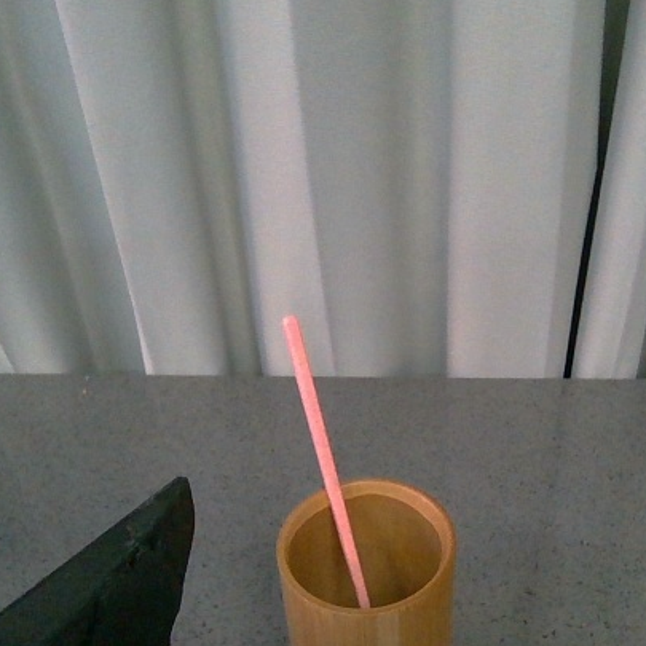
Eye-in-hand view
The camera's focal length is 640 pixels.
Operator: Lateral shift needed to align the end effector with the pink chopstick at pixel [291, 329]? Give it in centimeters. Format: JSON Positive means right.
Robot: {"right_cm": -5.6}
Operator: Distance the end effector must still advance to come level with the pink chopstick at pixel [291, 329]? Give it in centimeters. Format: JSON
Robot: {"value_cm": 19.3}
